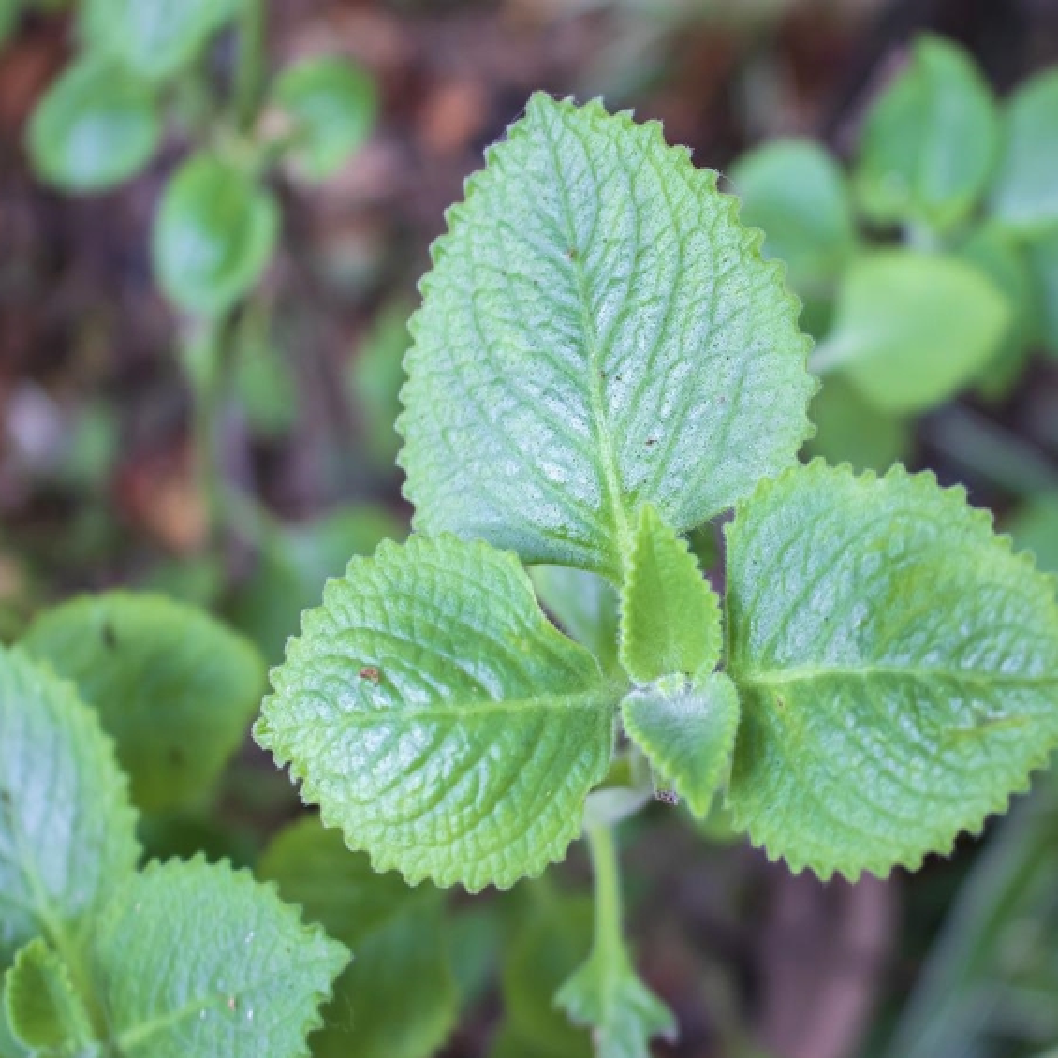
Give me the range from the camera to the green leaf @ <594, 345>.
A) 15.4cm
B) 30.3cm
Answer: B) 30.3cm
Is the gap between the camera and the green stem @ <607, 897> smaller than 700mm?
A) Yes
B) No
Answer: A) Yes
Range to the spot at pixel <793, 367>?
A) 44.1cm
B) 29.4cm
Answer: B) 29.4cm
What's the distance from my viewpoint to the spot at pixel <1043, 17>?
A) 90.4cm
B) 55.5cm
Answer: B) 55.5cm
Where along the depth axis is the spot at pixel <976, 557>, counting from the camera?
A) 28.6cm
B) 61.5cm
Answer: A) 28.6cm
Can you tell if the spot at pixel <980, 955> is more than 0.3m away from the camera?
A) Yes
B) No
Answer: A) Yes
